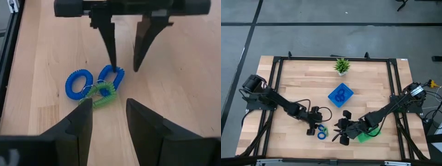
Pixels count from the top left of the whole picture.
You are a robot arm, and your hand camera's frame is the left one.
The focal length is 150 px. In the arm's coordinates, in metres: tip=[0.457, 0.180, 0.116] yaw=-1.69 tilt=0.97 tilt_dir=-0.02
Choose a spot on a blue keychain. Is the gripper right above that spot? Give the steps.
Blue keychain: pixel (116, 74)
Where the gripper would land: (115, 140)
Gap right in the image ~ 0.008 m
Gap up in the image ~ 0.100 m
Image right, in the arm's axes = (cos(yaw), sin(yaw)) = (cos(-1.69), sin(-1.69)) = (-0.119, -0.993)
Image up, in the arm's axes = (-sin(yaw), cos(yaw)) = (0.993, -0.119)
Move = gap right * image right + gap up * image up = 0.008 * (-0.119, -0.993) + 0.100 * (0.993, -0.119) = (0.098, -0.020) m
Target = tip + move = (0.457, 0.180) + (0.098, -0.020) = (0.555, 0.160) m
Length of the move = sqrt(0.098**2 + (-0.020)**2) = 0.100 m
Lined up (within 0.02 m)? 0.100 >= 0.02, so no
